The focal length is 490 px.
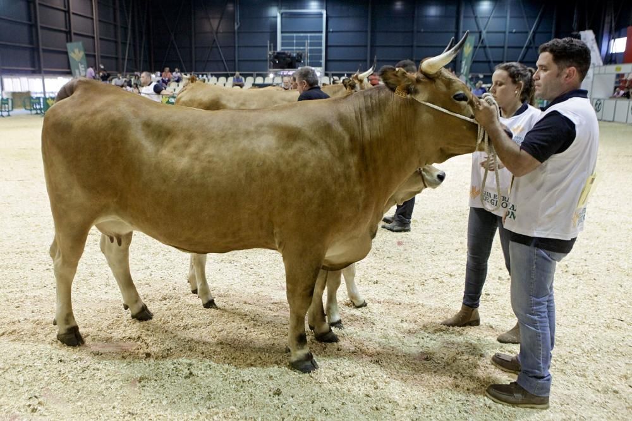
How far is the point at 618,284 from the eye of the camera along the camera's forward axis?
5.00 meters

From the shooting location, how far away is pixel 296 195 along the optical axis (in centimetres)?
306

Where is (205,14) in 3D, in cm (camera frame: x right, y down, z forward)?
(-775, -1381, 3475)

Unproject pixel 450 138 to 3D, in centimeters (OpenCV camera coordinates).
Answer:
(84, -45, 310)

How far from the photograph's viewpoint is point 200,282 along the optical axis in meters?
4.30

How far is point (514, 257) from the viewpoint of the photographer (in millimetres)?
2906

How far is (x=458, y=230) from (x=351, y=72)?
28.3 meters

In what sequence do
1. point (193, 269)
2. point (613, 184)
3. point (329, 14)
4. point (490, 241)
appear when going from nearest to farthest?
point (490, 241) < point (193, 269) < point (613, 184) < point (329, 14)

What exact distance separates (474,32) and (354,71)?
831 centimetres

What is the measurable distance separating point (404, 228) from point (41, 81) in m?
25.6

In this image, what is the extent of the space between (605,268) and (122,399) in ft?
16.4

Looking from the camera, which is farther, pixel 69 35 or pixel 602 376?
pixel 69 35

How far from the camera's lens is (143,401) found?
3.00 metres

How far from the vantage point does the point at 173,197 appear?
10.4ft

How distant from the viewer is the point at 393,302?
15.1ft

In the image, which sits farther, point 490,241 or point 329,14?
point 329,14

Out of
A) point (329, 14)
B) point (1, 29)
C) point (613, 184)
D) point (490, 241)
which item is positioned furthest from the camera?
point (329, 14)

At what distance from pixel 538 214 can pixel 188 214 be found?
2.10 metres

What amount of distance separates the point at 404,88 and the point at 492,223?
1376mm

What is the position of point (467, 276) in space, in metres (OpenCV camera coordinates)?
(1.23, 0.53, 4.02)

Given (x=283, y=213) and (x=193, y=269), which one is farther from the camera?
(x=193, y=269)

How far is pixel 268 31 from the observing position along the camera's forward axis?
34125mm

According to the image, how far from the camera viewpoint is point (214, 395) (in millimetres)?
3080
